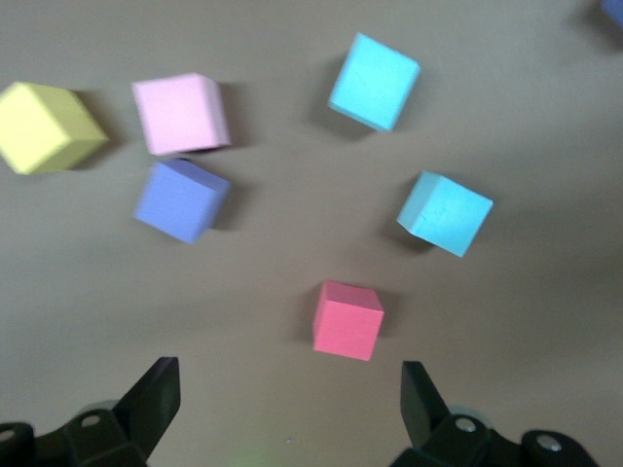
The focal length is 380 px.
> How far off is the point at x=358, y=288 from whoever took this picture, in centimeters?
I'd say 44.0 cm.
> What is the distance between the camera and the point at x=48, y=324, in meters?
Somewhere near 0.453 m.
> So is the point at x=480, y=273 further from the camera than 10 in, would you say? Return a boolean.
true
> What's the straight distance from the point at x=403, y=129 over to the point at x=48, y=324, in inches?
Roughly 18.7 in.
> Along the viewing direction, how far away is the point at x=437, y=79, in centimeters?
Close to 38.6 cm.
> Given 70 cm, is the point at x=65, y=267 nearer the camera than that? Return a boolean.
true
